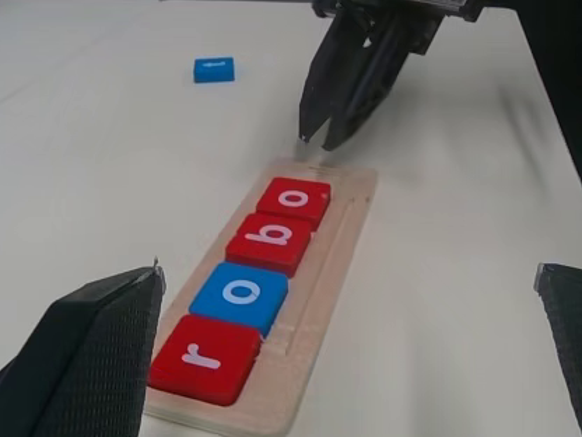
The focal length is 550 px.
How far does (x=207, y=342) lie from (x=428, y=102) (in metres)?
0.274

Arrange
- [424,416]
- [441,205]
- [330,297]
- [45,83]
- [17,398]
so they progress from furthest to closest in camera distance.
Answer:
1. [45,83]
2. [441,205]
3. [330,297]
4. [424,416]
5. [17,398]

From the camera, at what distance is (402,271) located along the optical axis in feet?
0.855

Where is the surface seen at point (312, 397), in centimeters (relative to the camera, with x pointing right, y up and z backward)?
(0.8, -6.3, -20.1)

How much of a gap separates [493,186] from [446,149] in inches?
1.94

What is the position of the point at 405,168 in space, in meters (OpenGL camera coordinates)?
(0.069, 0.031, -0.338)

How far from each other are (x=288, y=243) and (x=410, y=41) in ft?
0.432

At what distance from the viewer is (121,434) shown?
0.271ft

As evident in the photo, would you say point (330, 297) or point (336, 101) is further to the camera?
point (336, 101)

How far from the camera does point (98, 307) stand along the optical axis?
79 millimetres

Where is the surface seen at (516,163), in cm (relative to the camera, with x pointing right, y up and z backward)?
(13.7, 3.4, -33.7)

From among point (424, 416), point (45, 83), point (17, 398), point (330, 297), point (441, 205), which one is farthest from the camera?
point (45, 83)

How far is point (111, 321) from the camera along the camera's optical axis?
8.1cm

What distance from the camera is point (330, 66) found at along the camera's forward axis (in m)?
0.319

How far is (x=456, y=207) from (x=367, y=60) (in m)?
0.093

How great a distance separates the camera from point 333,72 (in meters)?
0.320

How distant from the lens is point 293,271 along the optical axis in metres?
0.249

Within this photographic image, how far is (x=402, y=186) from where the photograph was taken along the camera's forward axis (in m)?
0.322

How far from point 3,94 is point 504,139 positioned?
387 mm

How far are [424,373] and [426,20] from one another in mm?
188

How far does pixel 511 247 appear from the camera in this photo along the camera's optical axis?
0.271 m

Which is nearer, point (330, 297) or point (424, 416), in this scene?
point (424, 416)

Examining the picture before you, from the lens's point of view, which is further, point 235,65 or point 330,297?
point 235,65
